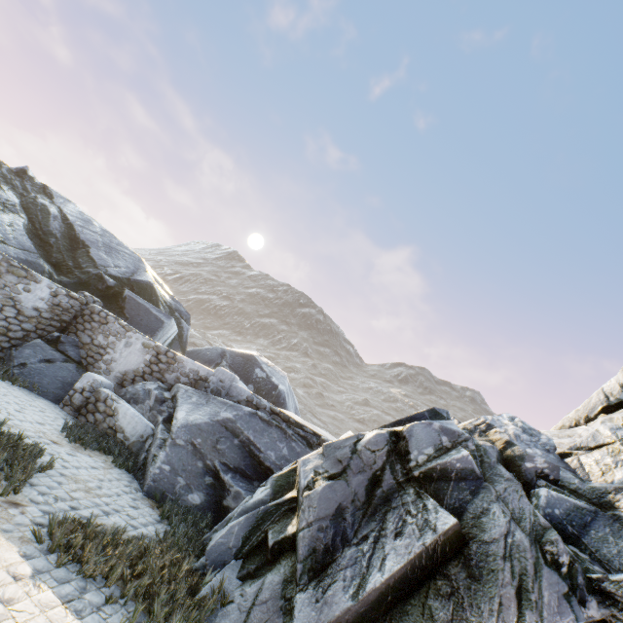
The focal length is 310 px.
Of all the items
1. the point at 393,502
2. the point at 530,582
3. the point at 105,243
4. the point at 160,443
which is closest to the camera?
the point at 530,582

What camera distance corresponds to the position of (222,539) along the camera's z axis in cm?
522

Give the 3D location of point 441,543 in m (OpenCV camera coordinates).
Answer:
(1.63, 2.91, 3.91)

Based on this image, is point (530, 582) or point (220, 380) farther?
point (220, 380)

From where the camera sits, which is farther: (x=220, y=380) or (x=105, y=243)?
(x=105, y=243)

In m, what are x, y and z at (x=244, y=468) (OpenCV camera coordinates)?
(-1.69, 3.98, 7.89)

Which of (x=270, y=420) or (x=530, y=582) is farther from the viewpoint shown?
(x=270, y=420)

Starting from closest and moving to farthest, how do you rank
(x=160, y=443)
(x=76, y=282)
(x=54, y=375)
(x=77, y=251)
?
(x=160, y=443)
(x=54, y=375)
(x=76, y=282)
(x=77, y=251)

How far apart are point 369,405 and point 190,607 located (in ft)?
212

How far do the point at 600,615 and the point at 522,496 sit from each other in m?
1.29

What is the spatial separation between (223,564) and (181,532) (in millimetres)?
1299

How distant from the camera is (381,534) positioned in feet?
14.2

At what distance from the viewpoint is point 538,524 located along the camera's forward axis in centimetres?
405

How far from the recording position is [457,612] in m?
3.49

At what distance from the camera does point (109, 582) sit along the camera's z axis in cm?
394

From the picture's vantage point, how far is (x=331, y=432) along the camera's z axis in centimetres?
4150

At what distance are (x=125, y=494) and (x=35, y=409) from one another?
12.9ft

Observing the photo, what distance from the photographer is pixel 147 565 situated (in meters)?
4.51

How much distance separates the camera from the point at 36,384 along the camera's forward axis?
30.2ft

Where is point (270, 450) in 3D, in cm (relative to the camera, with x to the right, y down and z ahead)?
(-109, 366, 821)

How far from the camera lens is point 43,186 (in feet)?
55.0

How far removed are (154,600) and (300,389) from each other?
5200 cm

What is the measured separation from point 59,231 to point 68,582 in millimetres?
16003
